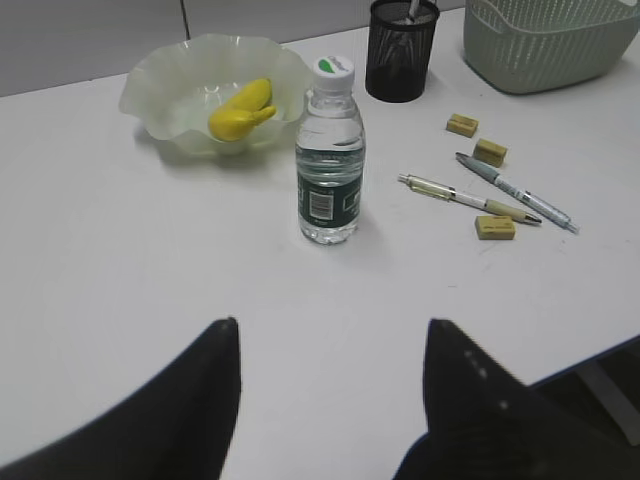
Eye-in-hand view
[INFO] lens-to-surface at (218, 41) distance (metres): 0.622
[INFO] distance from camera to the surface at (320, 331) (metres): 0.403
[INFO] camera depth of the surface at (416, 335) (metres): 0.402
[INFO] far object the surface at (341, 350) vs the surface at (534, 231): surface at (534, 231)
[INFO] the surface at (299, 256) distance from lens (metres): 0.455
